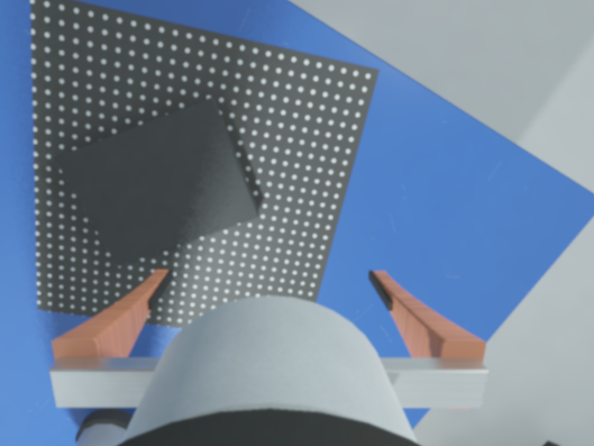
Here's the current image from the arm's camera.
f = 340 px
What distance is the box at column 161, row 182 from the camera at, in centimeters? That's 36.1 centimeters.
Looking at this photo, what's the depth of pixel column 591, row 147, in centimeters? Roughly 112.4 centimeters from the viewpoint.
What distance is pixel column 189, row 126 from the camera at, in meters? The camera is 0.344 meters from pixel column 189, row 126.
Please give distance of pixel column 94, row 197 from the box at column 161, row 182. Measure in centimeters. Around 7.5 centimeters.
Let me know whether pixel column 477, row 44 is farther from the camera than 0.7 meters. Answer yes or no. yes
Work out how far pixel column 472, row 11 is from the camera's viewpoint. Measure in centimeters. About 94.2 centimeters from the camera.
